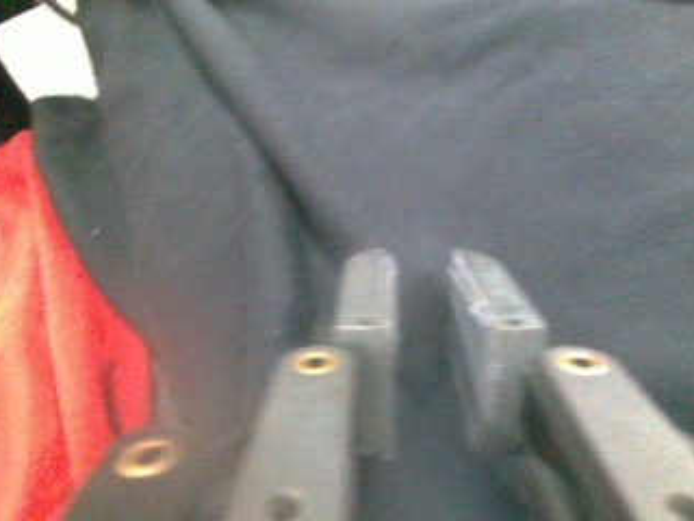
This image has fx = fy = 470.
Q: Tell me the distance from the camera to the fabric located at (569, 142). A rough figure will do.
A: ~14 centimeters.
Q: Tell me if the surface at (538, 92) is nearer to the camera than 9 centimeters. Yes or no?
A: No.
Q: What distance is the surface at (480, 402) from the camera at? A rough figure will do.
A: ~8 centimeters.
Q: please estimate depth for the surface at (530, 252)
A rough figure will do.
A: ~12 centimeters.
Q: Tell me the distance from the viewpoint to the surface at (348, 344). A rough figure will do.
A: ~8 centimeters.
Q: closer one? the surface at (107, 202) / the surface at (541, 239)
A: The surface at (541, 239).
